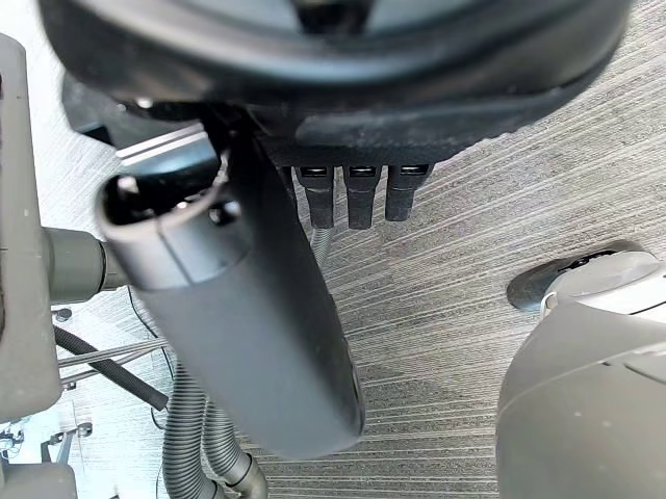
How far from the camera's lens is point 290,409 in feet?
0.227

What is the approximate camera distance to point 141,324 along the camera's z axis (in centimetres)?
114.3

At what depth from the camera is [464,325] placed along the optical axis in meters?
0.637

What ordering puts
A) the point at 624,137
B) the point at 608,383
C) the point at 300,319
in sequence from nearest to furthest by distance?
1. the point at 300,319
2. the point at 608,383
3. the point at 624,137

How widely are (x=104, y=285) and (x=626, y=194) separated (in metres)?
0.761

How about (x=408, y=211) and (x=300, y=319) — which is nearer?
(x=300, y=319)

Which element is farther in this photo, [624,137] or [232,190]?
[624,137]

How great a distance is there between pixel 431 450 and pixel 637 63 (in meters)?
0.809

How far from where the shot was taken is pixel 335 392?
2.90 inches

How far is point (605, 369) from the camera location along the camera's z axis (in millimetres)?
148

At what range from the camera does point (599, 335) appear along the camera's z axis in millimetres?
174

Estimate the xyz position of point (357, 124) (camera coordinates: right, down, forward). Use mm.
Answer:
(3, -22, 54)

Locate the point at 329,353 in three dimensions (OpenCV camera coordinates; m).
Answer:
(-0.002, 0.023, 0.071)

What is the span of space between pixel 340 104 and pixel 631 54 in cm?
73.3

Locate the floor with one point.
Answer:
(468, 239)

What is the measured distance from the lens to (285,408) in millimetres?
69

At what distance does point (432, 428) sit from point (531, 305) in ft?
1.104

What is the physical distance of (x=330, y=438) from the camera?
77 millimetres
